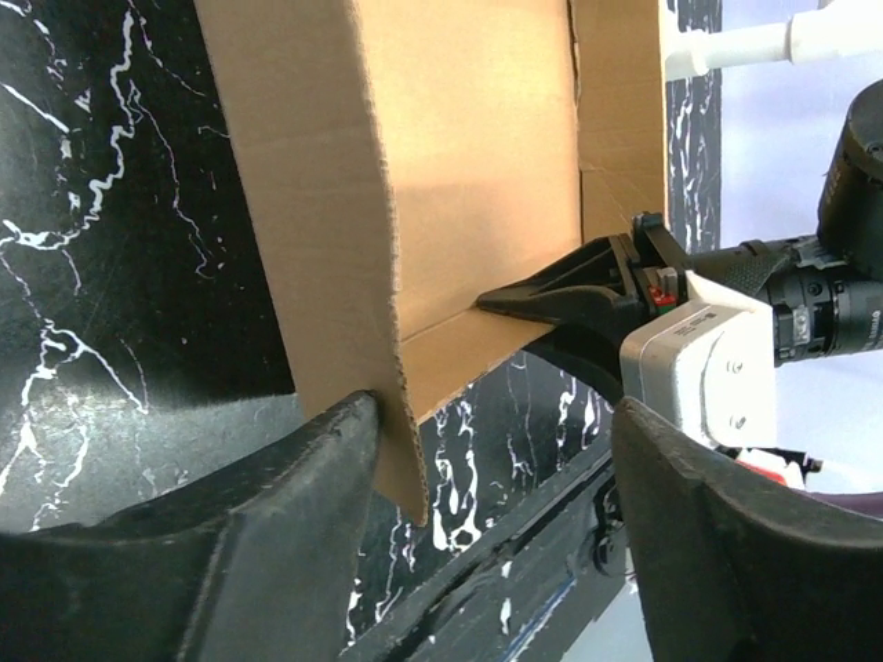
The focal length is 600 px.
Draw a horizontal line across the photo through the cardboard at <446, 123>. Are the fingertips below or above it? Below
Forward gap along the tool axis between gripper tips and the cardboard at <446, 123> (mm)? 194 mm
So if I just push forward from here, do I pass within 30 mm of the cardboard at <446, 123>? No
